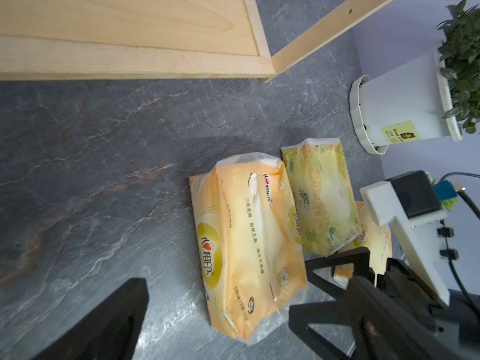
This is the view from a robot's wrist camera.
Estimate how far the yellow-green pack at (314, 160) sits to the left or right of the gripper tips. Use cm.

right 8.3

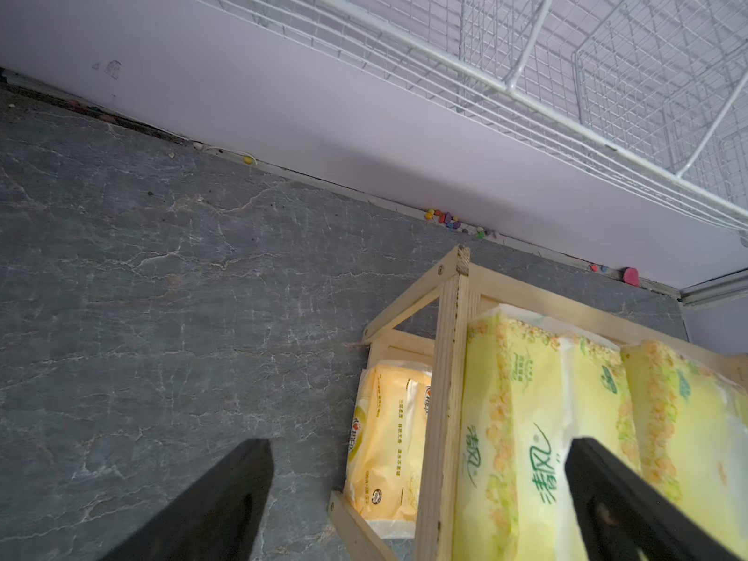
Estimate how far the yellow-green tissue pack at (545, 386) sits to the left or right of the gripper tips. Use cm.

right 6.6

